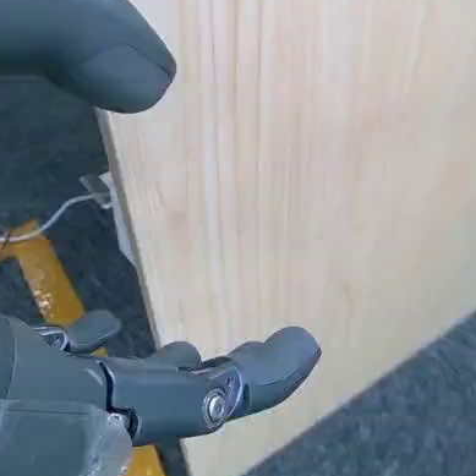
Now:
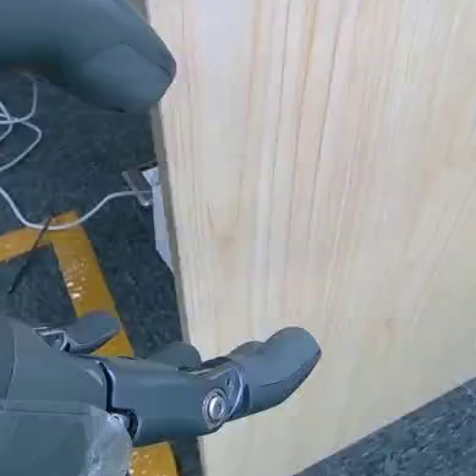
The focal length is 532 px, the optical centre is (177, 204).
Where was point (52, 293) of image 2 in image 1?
[19, 303]
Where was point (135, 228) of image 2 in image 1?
[97, 231]
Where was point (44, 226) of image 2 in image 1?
[6, 239]
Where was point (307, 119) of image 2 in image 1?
[242, 94]
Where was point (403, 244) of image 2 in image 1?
[349, 211]
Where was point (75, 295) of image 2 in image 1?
[43, 303]
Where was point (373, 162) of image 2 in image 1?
[310, 132]
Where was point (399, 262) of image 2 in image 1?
[348, 229]
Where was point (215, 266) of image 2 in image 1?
[171, 244]
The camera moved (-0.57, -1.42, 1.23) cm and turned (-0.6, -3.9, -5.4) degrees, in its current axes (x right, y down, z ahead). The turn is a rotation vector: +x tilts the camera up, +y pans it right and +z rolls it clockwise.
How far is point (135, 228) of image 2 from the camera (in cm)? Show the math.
Match in image 1: (97, 231)
Lens distortion: small
Without the rotation = (97, 231) rotated by (0.6, 3.9, 5.4) degrees = (132, 219)
Shift in y = 219 - 228 = -9 px, too small to triangulate
Depth by eye ≈ 92.0 cm
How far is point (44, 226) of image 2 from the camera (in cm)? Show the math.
Match in image 1: (6, 239)
Lens distortion: small
Without the rotation = (6, 239) rotated by (0.6, 3.9, 5.4) degrees = (43, 219)
Shift in y = 219 - 226 = -7 px, too small to triangulate
Depth by eye ≈ 93.3 cm
